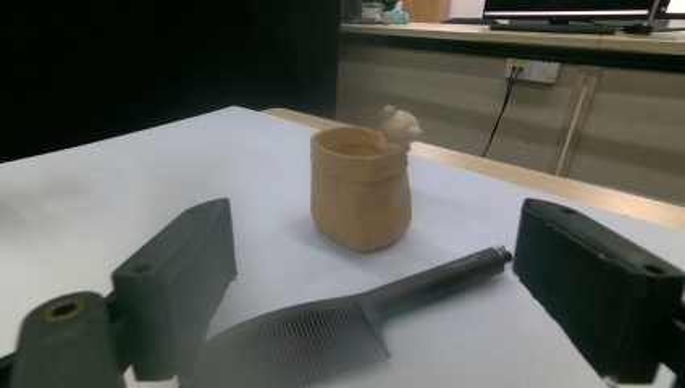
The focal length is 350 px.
- quick q: pixel (525, 65) under 200cm from the cam? Write 1 for yes and 0 for no.
- 1
- What is the depth value of pixel (469, 236) in centimeters?
- Roughly 29.2cm
- Quick one: depth of pixel (378, 231) in centimeters?
- Roughly 26.4cm
- Can you tell if pixel (601, 251) is closer to the camera than pixel (676, 151)? Write 1 for yes and 0 for no.
- 1
- Which object lies further away from the lens, pixel (504, 81) or pixel (210, 298)?
- Pixel (504, 81)
- Roughly how far is pixel (676, 151) from pixel (504, 81) in the actual scene in centimeters?
- Roughly 56.4cm
- how far is pixel (469, 236) from pixel (601, 251) in real life
[centimeters]
- Roughly 23.0cm
- In three-dimensional space, how far apart are pixel (210, 298) and pixel (378, 231) in centimeters?
- Roughly 19.3cm
